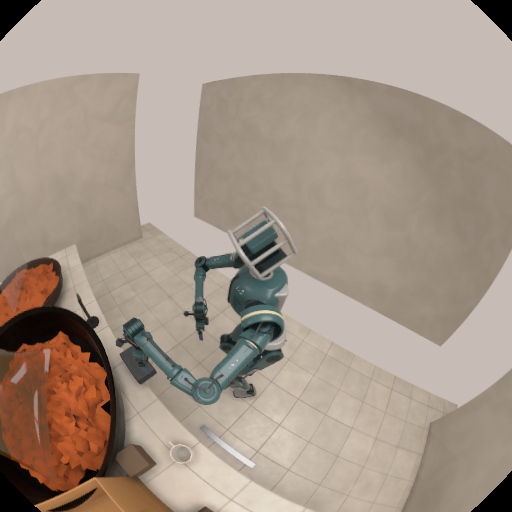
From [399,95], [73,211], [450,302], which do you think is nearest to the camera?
[399,95]

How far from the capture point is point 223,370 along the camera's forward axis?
21.41 inches

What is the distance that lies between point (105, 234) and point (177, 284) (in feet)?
5.160

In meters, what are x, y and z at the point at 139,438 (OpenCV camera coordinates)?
(-0.536, 0.840, 0.538)

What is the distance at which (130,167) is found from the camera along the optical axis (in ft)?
8.085

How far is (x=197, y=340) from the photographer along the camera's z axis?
1.830 metres

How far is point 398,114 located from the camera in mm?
1386

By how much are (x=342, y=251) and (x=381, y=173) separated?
1.125 m

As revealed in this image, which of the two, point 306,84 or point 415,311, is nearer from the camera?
point 306,84

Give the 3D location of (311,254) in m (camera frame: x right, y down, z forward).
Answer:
(0.794, -0.021, 2.807)

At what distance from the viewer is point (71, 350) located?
71.7 centimetres

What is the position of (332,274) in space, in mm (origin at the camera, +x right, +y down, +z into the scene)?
(1085, 262, 2708)

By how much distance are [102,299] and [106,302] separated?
0.304 ft

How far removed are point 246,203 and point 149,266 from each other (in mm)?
1797

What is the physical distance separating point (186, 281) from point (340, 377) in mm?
2146

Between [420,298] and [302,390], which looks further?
[420,298]

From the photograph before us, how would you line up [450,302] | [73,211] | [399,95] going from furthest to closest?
1. [73,211]
2. [450,302]
3. [399,95]

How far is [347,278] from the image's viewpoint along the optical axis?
2.579 meters

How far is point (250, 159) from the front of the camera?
2797 mm

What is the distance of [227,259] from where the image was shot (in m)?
1.108

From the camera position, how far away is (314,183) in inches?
93.38

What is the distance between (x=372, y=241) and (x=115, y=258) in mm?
3681
